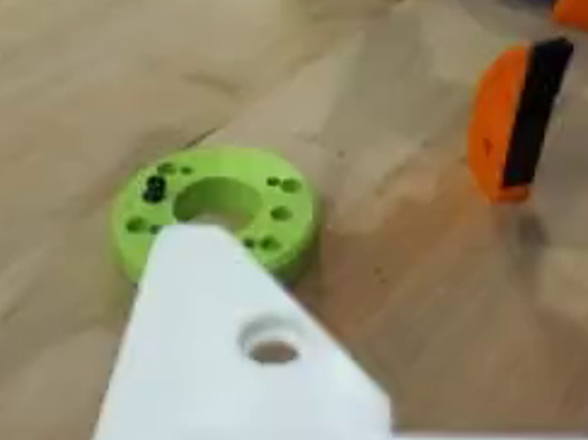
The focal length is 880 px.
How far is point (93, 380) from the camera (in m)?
0.337
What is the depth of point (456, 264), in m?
0.396
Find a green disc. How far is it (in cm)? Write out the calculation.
Pixel: (235, 189)
Edges: (112, 215), (315, 215)
Apparent size = 315 - 112 = 203 px
Physical size ~ 8.7 cm
Distance from the camera = focal length * physical size / apparent size = 880 * 8.7 / 203 = 37.7 cm
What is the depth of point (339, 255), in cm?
39.7
